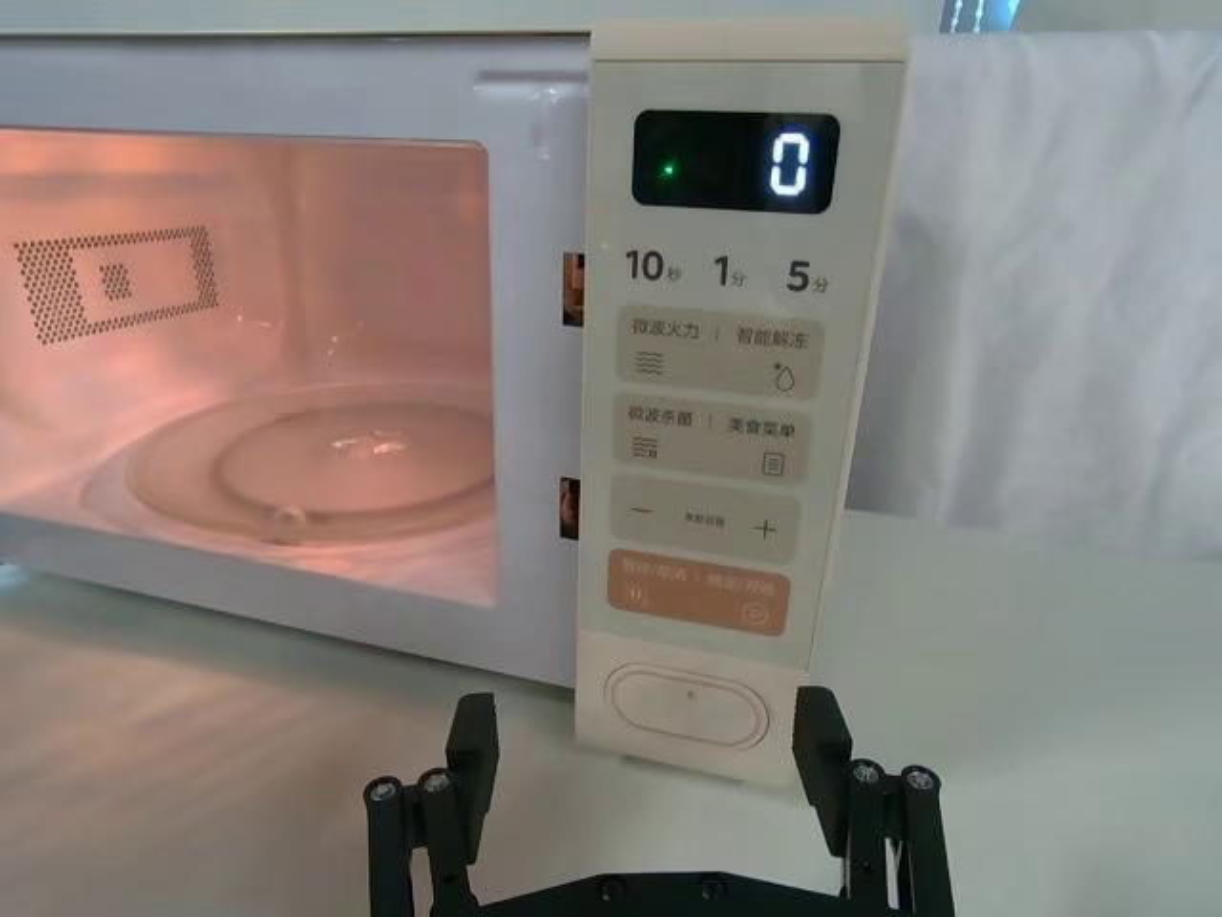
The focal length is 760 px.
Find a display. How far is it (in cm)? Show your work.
Position in the image: (711, 161)
Endpoints: (635, 156), (835, 164)
Apparent size = sqrt((835 - 635)^2 + (164 - 156)^2) = 200 px
Real size: about 5.2 cm
Distance = focal length * real size / apparent size = 760 * 5.2 / 200 = 19.8 cm
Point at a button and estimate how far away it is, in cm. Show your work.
Position in the image: (701, 707)
Endpoints: (606, 690), (767, 721)
Apparent size = sqrt((767 - 606)^2 + (721 - 690)^2) = 164 px
Real size: about 5.7 cm
Distance = focal length * real size / apparent size = 760 * 5.7 / 164 = 26.4 cm
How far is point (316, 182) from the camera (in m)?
0.55
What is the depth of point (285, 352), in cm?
56.3
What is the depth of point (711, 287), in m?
0.21
